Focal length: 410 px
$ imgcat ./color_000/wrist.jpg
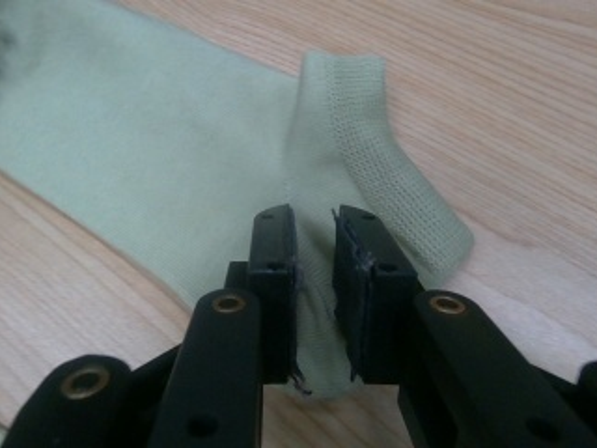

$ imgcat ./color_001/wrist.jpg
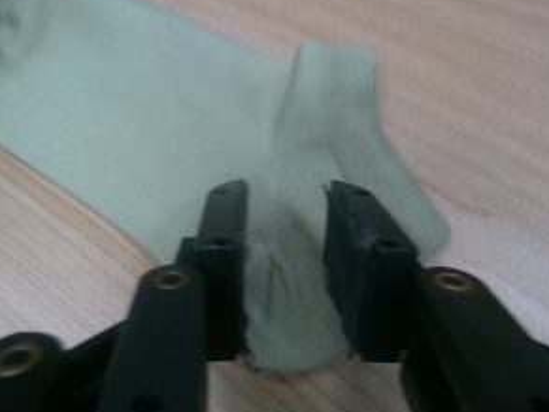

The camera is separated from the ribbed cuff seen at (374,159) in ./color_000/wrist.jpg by 10.5 centimeters.
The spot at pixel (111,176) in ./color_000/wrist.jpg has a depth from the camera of 11.2 centimeters.
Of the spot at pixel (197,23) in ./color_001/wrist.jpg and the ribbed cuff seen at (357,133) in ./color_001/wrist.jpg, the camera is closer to the ribbed cuff seen at (357,133) in ./color_001/wrist.jpg.
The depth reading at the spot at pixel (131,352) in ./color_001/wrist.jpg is 5.4 centimeters.
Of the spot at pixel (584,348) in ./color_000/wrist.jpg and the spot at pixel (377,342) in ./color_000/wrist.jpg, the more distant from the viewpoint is the spot at pixel (584,348) in ./color_000/wrist.jpg.
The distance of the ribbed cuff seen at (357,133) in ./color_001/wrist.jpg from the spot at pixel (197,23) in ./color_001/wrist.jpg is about 7.9 centimeters.
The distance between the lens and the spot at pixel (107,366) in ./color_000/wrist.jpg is 5.9 centimeters.
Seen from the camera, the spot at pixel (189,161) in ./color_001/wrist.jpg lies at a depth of 11.6 centimeters.
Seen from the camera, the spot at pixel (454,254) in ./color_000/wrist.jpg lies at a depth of 10.0 centimeters.
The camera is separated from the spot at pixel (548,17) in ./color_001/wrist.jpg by 15.3 centimeters.
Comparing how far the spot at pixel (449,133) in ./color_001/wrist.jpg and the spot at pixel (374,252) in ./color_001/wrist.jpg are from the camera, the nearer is the spot at pixel (374,252) in ./color_001/wrist.jpg.
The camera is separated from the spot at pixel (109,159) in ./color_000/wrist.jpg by 10.9 centimeters.
